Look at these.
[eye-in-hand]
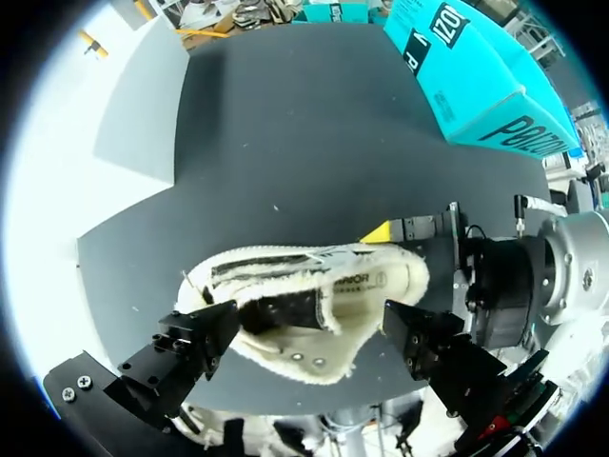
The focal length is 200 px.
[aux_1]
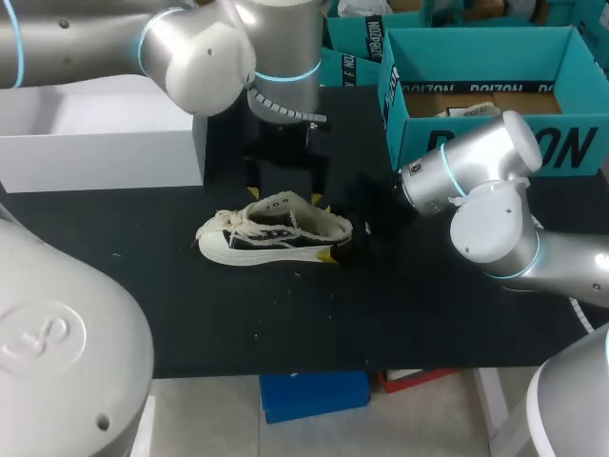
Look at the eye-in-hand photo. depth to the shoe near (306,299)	14 cm.
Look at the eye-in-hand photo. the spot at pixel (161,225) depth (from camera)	23 cm.
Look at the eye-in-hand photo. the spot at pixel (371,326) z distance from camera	16 cm.
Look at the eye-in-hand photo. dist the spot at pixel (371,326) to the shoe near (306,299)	7 cm.
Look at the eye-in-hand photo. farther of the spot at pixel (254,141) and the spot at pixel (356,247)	The spot at pixel (254,141).
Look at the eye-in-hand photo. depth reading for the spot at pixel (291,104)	22 cm.
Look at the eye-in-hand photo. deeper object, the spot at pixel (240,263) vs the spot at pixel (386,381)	The spot at pixel (386,381).
